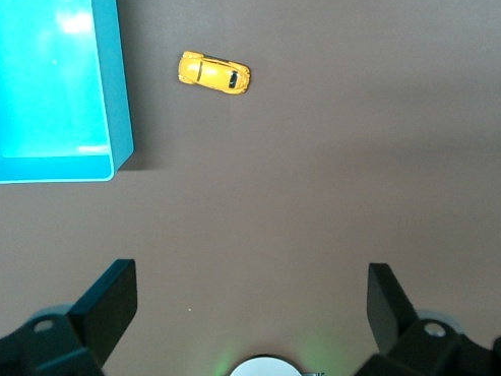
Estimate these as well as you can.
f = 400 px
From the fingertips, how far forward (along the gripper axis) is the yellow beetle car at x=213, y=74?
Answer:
That'd be 41.6 cm.
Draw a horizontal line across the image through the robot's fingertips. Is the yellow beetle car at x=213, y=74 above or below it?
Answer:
The yellow beetle car at x=213, y=74 appears above the robot's fingertips in the image.
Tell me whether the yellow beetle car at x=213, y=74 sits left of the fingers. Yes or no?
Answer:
Yes
